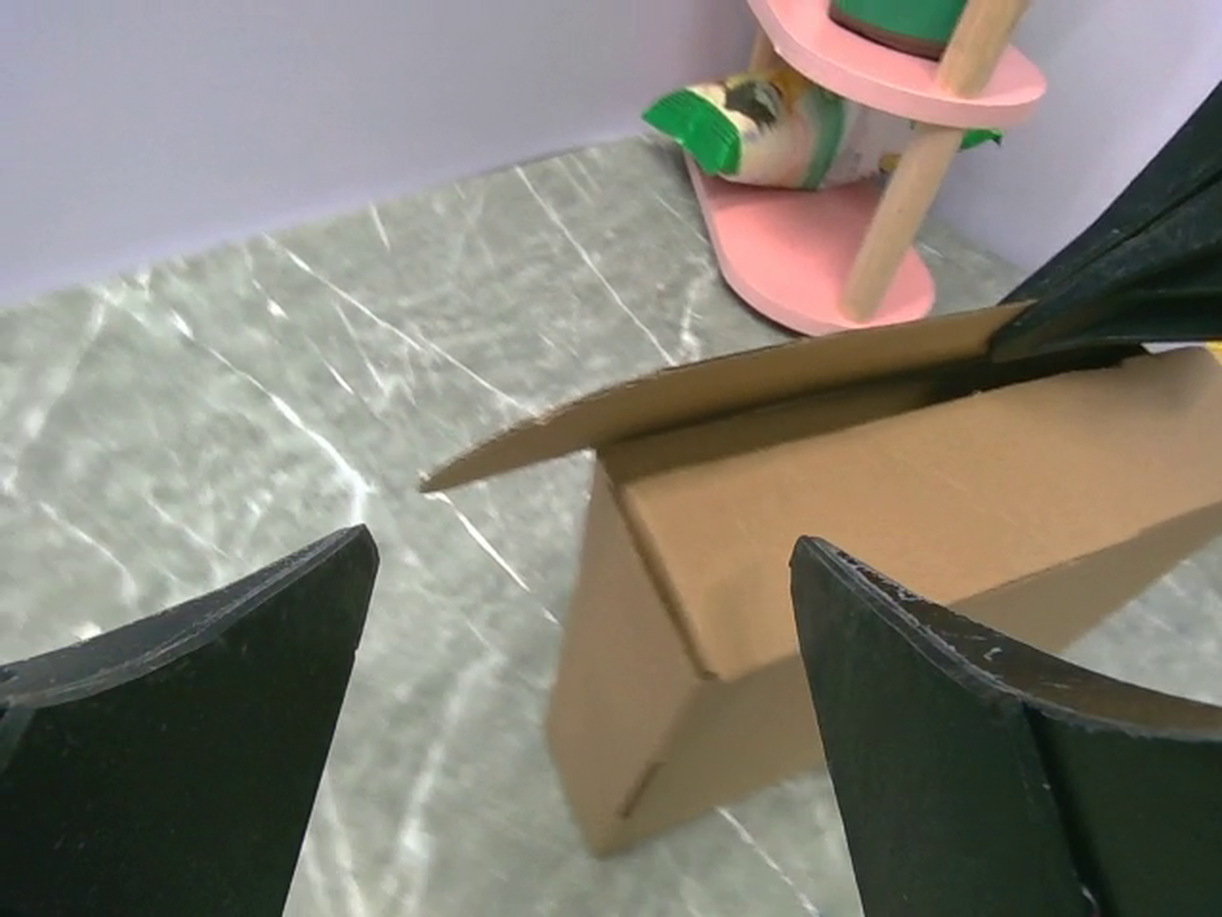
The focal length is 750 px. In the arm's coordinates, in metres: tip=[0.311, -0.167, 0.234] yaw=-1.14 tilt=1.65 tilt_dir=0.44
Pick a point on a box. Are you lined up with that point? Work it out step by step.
Box: pixel (1024, 491)
Spot straight below the gripper: (526, 876)
Offset right in the image ≈ 0.138 m
Offset up in the image ≈ 0.062 m
Image right, in the arm's axes = (cos(yaw), sin(yaw)) = (cos(-1.14), sin(-1.14)) = (0.418, -0.909)
Image up, in the arm's axes = (-sin(yaw), cos(yaw)) = (0.909, 0.418)
Move = offset right · image right + offset up · image up = 0.138 · (0.418, -0.909) + 0.062 · (0.909, 0.418) = (0.114, -0.100) m
New position = tip + move = (0.311, -0.167) + (0.114, -0.100) = (0.425, -0.267) m
Length of the move = √(0.114² + (-0.100)²) = 0.152 m
Lined up (within 0.02 m)? 0.152 ≥ 0.02, so no
